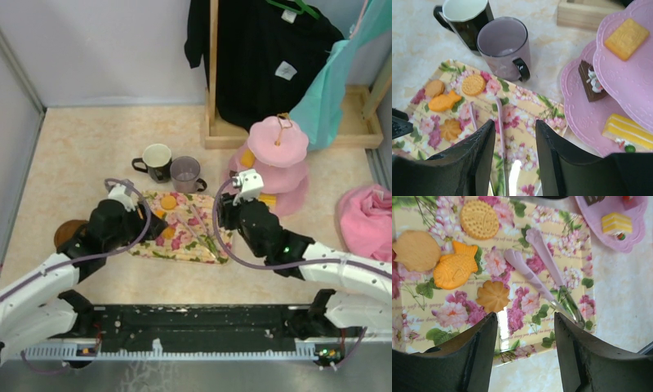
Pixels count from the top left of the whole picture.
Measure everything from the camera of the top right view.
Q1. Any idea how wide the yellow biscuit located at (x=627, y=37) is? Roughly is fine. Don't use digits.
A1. Thirty-five millimetres.

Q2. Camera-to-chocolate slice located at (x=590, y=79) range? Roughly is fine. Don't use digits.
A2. Two hundred eighty-nine millimetres.

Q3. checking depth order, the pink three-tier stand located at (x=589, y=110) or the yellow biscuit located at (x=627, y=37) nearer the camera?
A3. The yellow biscuit.

